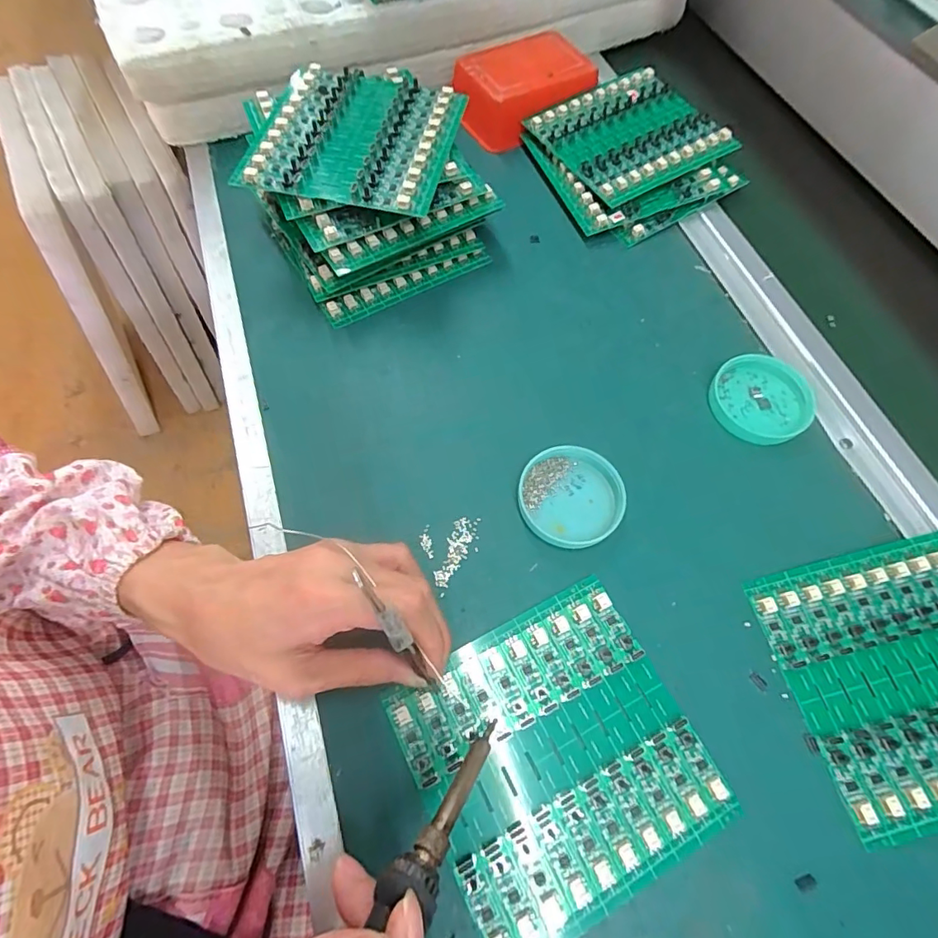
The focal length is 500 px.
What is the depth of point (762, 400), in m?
0.343
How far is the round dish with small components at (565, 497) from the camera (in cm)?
31.3
